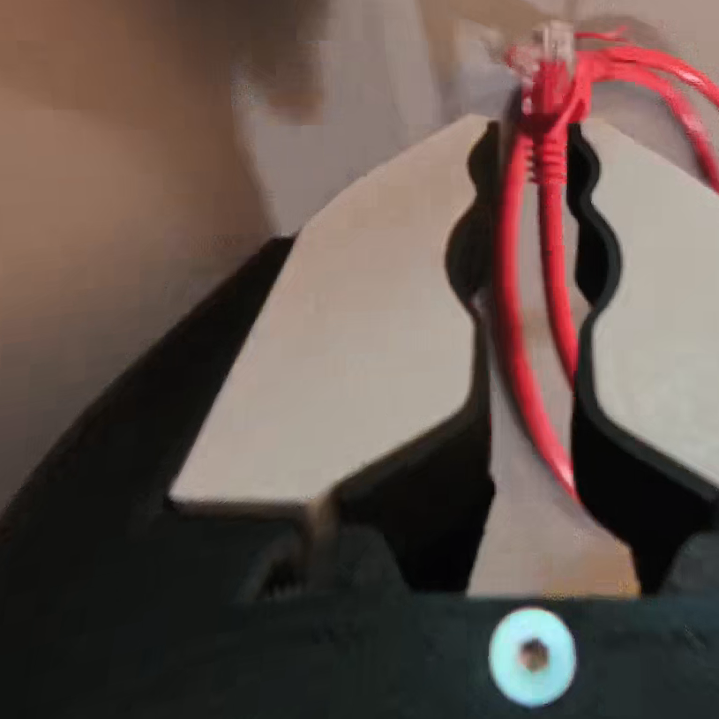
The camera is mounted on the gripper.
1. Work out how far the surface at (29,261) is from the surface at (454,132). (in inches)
Estimated: 2.8in.
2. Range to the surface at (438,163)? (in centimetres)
The camera is 10.8cm from the surface at (438,163).
